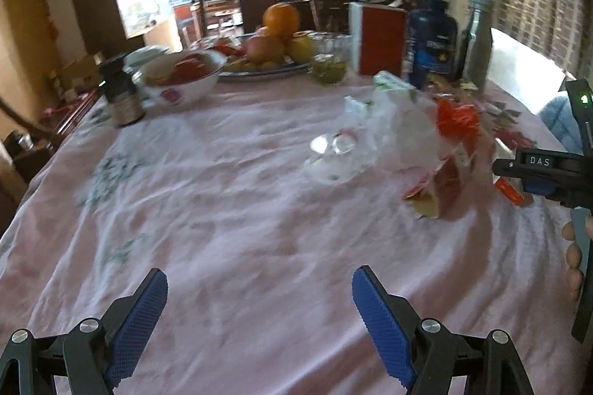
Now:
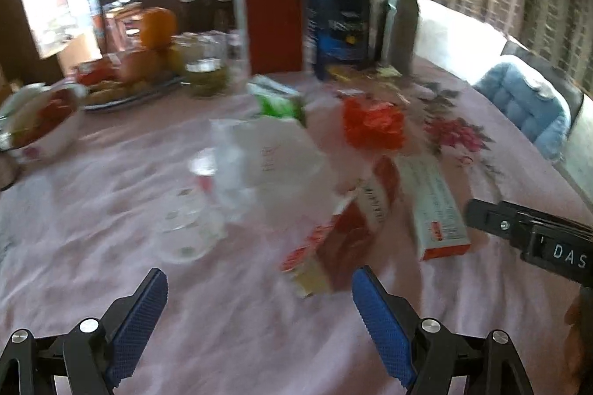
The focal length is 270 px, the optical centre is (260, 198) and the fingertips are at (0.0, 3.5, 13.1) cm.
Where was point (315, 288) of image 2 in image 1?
[426, 213]
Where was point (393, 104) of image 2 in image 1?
[474, 107]
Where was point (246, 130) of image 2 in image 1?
[393, 97]
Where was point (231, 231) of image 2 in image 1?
[367, 170]
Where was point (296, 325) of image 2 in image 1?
[415, 234]
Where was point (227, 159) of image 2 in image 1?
[380, 113]
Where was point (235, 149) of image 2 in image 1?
[388, 105]
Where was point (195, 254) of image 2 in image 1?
[341, 180]
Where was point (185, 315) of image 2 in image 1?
[334, 219]
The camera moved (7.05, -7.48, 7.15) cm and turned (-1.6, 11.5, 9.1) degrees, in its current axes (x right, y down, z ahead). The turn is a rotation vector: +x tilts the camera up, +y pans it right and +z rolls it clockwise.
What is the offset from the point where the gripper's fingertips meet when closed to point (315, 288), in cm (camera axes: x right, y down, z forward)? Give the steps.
In image 1: (426, 213)
Lens distortion: too large to triangulate
Estimated depth: about 16.5 cm
Right of the camera: about 3.6 cm
Down from the camera: about 5.8 cm
From the fingertips = (right, down, depth) - fingertips = (3.6, 5.8, 16.5) - (0.0, 3.5, 13.1) = (3.6, 2.3, 3.4) cm
Would the fingertips close on that exact spot? no
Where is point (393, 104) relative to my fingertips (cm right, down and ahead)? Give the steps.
In image 1: (474, 107)
Lens distortion: too large to triangulate
Estimated depth: about 24.3 cm
Right of the camera: about 13.8 cm
Down from the camera: about -9.8 cm
From the fingertips = (right, down, depth) - fingertips = (13.8, -9.8, 24.3) - (0.0, 3.5, 13.1) = (13.8, -13.3, 11.2) cm
Would the fingertips close on that exact spot? no
